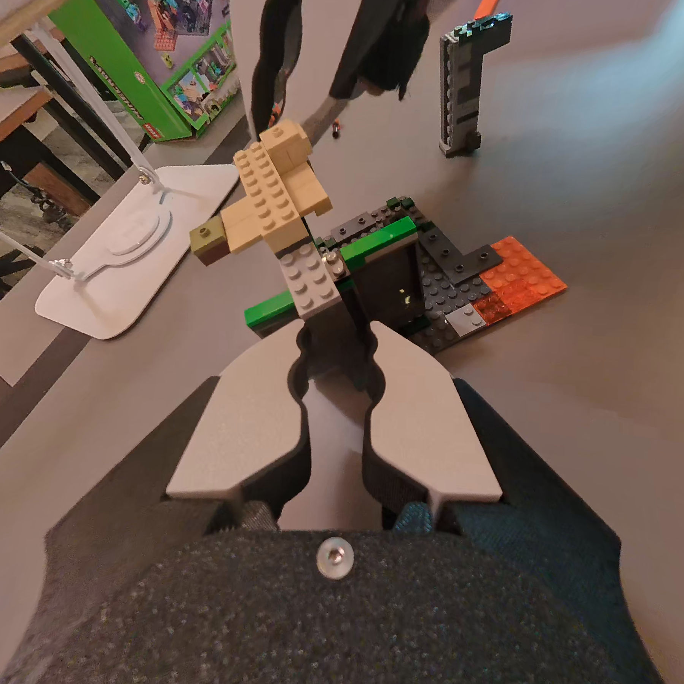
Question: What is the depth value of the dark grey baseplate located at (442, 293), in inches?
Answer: Approximately 7.5 in

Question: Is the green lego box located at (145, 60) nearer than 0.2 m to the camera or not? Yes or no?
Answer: No

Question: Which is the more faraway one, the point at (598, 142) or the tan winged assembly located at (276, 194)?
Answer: The point at (598, 142)

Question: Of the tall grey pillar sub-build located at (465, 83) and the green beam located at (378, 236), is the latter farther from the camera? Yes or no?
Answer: No

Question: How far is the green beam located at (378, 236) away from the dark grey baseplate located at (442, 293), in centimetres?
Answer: Approximately 7.6 cm

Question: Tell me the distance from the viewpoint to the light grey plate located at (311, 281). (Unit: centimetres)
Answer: Approximately 11.6 cm

